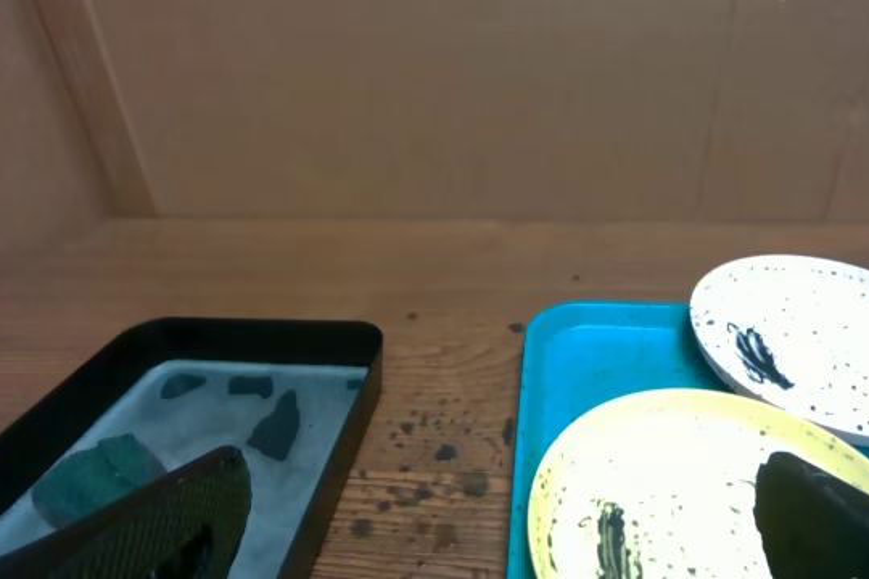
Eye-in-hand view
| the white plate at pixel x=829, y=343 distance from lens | 14.6 inches |
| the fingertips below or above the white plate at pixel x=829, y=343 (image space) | below |
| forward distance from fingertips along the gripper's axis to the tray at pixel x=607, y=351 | 10.1 inches |
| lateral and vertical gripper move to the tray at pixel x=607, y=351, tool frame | 3.0 inches to the right, 5.4 inches down |
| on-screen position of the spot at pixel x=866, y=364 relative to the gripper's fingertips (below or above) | above |
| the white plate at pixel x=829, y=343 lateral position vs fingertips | 9.2 inches to the right |
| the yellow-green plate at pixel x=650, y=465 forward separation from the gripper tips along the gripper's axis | 5.8 inches |
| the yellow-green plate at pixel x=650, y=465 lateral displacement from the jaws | 3.3 inches to the right |
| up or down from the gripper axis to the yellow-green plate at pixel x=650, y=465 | down |
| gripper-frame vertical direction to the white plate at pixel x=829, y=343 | down |
